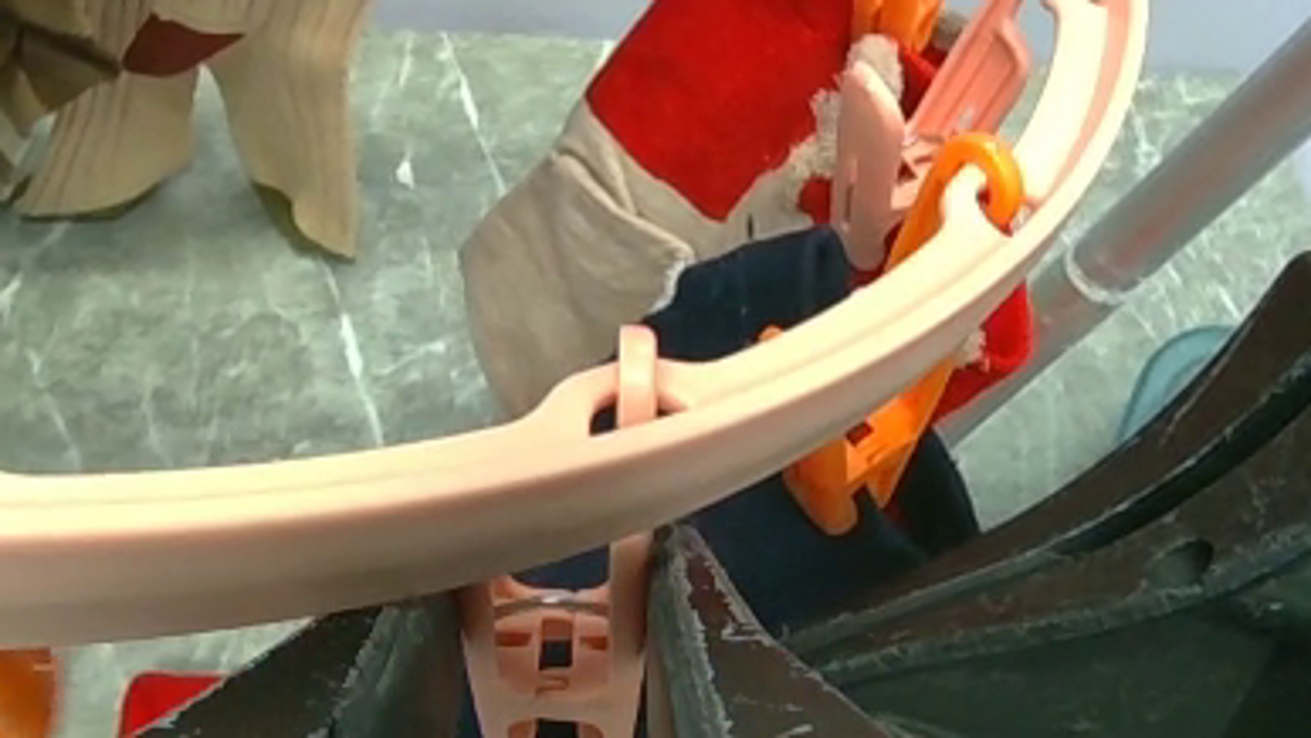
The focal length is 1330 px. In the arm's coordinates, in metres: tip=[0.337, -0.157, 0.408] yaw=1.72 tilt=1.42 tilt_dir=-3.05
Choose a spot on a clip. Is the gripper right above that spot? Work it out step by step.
Clip: pixel (553, 709)
Where the gripper would land: (563, 552)
Error right in the image ~ 0.003 m
Error up in the image ~ -0.015 m
Image right, in the arm's axes = (cos(yaw), sin(yaw)) = (cos(1.72), sin(1.72)) = (-0.149, 0.989)
Image up, in the arm's axes = (-sin(yaw), cos(yaw)) = (-0.989, -0.149)
Move = error right * image right + error up * image up = 0.003 * (-0.149, 0.989) + (-0.015) * (-0.989, -0.149) = (0.014, 0.005) m
Goal = tip + move = (0.337, -0.157) + (0.014, 0.005) = (0.351, -0.152) m
Length of the move = sqrt(0.014**2 + 0.005**2) = 0.015 m
Lined up (within 0.02 m)? 0.015 < 0.02, so yes
